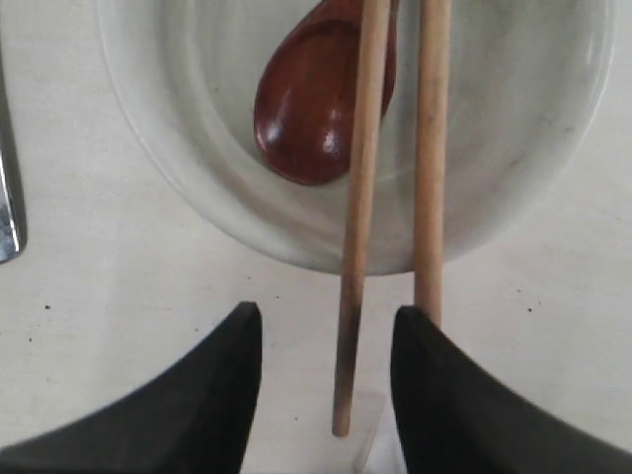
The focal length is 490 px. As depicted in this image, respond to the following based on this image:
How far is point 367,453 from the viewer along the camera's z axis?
0.196 meters

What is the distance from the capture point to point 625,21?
188mm

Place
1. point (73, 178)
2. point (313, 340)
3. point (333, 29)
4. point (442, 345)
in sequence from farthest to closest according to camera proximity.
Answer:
point (313, 340), point (73, 178), point (333, 29), point (442, 345)

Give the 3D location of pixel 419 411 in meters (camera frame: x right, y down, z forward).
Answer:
(0.020, 0.037, 0.094)

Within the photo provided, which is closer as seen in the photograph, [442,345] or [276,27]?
[442,345]

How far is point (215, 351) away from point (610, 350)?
189mm

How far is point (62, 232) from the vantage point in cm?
16.4

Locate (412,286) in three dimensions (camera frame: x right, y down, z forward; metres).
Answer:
(0.038, 0.027, 0.189)

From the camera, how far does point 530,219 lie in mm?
193

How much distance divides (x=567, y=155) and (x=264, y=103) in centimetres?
8.7

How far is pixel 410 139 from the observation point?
17.0 cm

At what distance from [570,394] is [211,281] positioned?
15.8cm

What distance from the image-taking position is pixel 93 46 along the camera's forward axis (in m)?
0.158

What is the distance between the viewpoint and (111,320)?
17.1 centimetres

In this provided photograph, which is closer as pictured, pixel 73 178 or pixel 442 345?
pixel 442 345

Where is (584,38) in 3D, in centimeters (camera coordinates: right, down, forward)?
(7.2, -4.8, 13.1)

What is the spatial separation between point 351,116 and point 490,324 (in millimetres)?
106

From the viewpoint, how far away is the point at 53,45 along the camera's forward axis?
0.156 meters

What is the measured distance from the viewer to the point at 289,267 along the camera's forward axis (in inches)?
7.06

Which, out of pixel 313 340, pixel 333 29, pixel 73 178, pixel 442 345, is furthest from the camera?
pixel 313 340

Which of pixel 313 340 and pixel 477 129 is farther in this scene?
pixel 313 340

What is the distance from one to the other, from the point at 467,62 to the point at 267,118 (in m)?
0.071

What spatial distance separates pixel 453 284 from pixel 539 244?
0.039m
